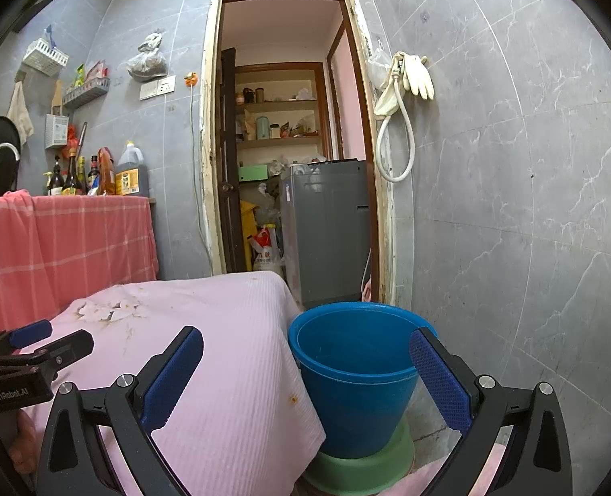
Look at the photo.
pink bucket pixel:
no pink bucket visible
depth of the surface at (232, 289):
15.9 inches
d(the surface at (249, 197), the blue bucket @ (354, 390)):
70.8 inches
range the surface at (223, 445) to the surface at (298, 155):
90.1 inches
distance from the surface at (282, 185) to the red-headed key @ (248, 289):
not visible
